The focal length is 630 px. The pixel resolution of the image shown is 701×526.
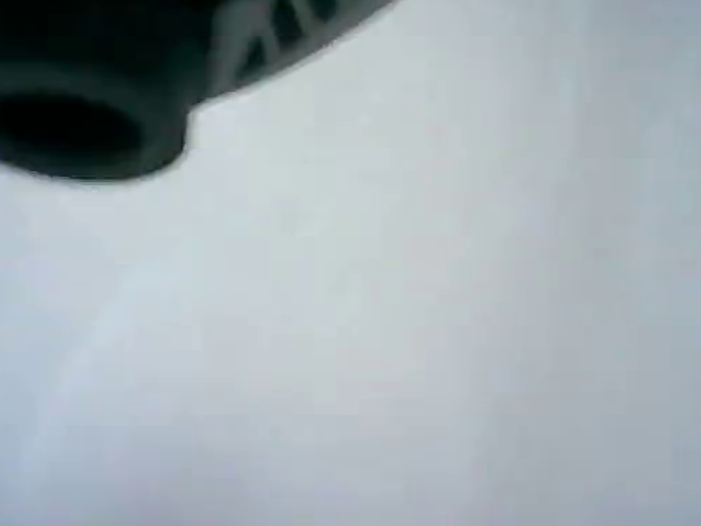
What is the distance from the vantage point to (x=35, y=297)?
0.704 ft

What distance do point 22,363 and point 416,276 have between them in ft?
0.460

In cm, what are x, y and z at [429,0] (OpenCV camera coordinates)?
(2.3, -7.8, 18.9)

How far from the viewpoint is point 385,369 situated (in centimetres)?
21.8

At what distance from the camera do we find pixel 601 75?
19.3cm

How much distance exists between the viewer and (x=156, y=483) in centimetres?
23.2

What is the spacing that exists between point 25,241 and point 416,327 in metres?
0.133

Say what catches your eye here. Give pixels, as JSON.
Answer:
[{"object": "sleeve", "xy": [61, 121]}]

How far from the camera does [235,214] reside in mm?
206

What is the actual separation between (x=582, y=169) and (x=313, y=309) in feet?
0.320

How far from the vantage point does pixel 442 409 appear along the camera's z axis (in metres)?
0.222

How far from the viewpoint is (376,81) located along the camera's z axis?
19.5 cm

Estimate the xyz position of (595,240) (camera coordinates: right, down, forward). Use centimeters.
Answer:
(8.0, -0.7, 20.5)

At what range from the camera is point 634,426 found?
22.2cm

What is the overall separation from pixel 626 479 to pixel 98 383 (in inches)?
7.53
